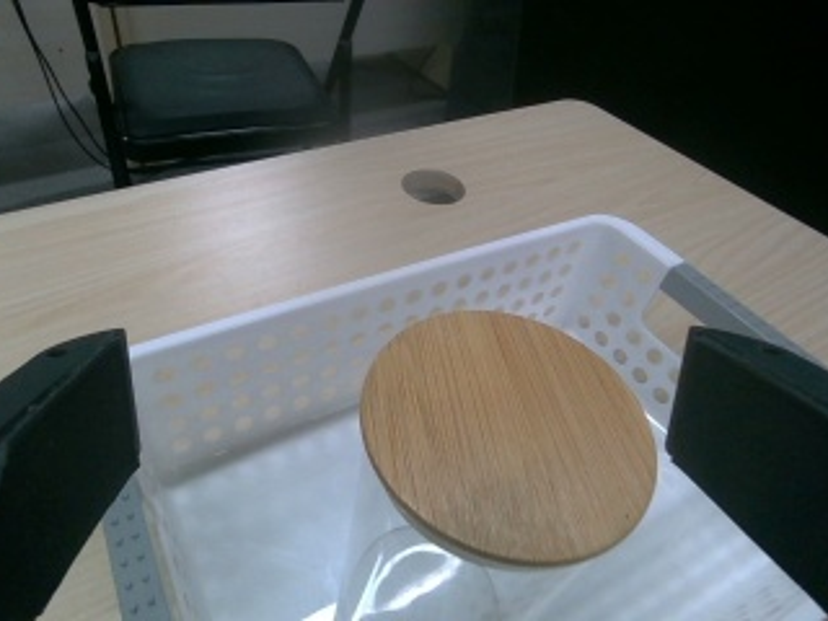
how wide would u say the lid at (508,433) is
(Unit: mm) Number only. 67
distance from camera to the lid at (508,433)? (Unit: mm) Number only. 126
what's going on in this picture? a clear container with a round wooden top sits in a white plastic basket on a light wood-look table, with gripper fingers on either side and a dark chair in the background.
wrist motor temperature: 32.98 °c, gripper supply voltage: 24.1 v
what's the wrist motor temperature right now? the wrist motor is at 32.98 °c.
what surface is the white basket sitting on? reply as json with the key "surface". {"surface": "light wood-look table"}
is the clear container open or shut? shut, lid on
